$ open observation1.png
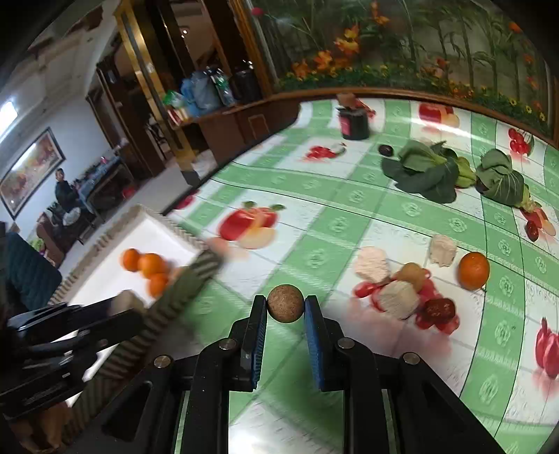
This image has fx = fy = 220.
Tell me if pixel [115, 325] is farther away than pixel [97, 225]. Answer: No.
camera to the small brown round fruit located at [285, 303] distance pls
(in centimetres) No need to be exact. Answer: Around 11 cm.
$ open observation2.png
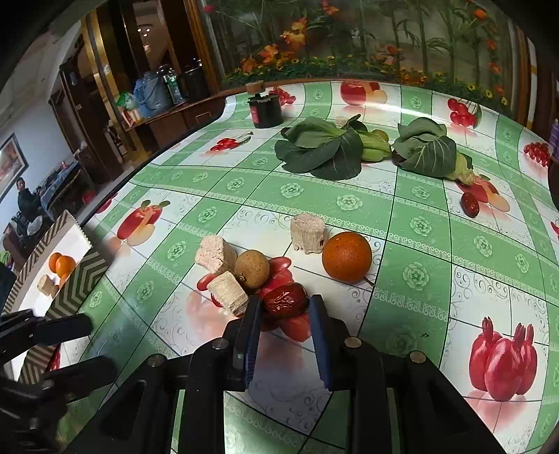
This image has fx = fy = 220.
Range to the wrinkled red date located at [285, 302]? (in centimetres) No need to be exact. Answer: The depth is 12 cm.
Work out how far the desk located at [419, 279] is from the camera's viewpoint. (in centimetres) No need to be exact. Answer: That's 13 cm.
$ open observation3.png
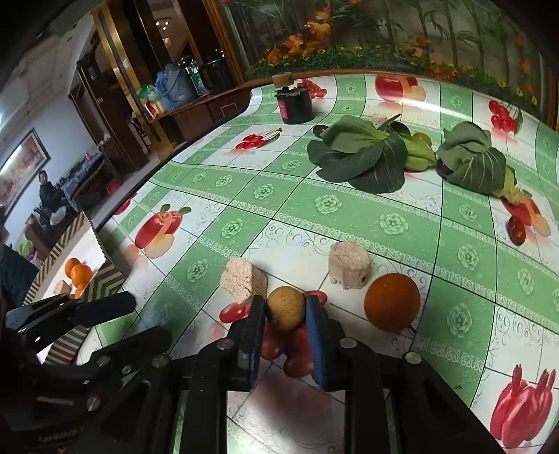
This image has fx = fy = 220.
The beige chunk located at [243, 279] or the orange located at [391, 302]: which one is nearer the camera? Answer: The orange is closest.
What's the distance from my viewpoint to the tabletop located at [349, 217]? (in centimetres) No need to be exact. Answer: I'd estimate 17 cm.
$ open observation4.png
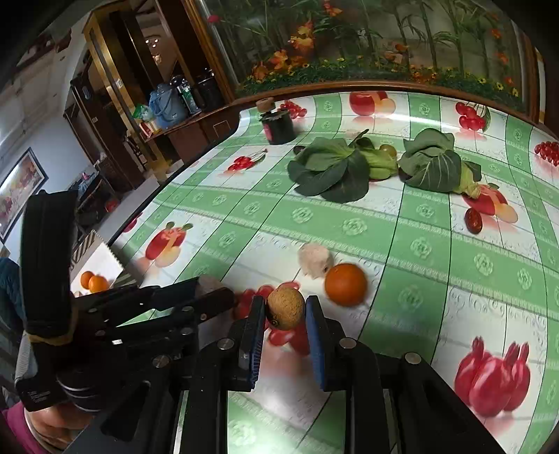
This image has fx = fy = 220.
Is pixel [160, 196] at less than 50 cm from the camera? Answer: Yes.
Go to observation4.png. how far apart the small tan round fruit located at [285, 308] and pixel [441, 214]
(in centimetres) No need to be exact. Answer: Estimated: 19 cm.
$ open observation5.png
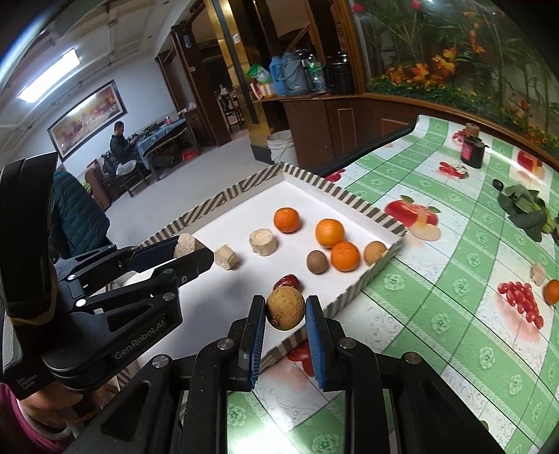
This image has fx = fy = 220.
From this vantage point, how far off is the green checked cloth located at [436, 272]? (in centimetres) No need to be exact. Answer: That's 19 cm.
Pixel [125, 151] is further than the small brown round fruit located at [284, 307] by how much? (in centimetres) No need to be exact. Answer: It's 256 cm deeper.
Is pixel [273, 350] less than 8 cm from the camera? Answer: No.
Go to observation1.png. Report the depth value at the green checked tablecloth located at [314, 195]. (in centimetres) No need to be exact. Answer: Its depth is about 27 cm.
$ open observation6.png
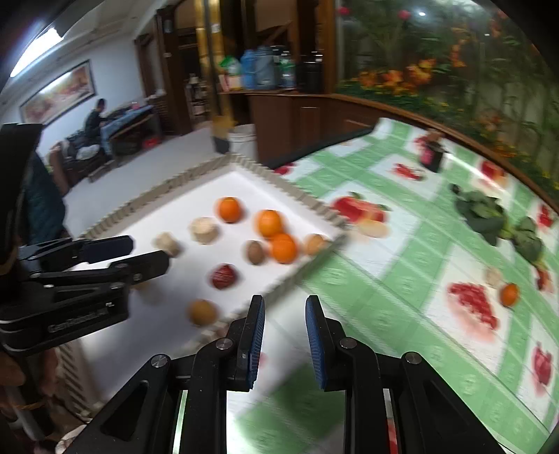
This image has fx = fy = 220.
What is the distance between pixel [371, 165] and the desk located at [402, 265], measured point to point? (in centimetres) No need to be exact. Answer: It comes to 24 cm.
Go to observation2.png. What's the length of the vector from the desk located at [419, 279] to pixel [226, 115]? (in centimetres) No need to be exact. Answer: About 55 cm, straight-line.
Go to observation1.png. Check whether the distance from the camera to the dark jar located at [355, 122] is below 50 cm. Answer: Yes.
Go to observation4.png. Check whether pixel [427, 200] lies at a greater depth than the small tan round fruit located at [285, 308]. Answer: Yes.
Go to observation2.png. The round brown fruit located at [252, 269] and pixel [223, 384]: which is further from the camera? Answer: The round brown fruit located at [252, 269] is deeper.
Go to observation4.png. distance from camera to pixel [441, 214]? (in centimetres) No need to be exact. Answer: Pixel [441, 214] sits about 18 cm away.
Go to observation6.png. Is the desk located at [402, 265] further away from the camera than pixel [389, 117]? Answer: No.
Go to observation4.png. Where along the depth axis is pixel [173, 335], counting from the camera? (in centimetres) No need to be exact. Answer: The camera is 10 cm from pixel [173, 335].
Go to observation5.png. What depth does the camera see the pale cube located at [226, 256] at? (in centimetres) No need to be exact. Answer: I'd say 23 cm.
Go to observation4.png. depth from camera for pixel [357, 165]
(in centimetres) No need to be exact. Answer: It's about 22 cm away.
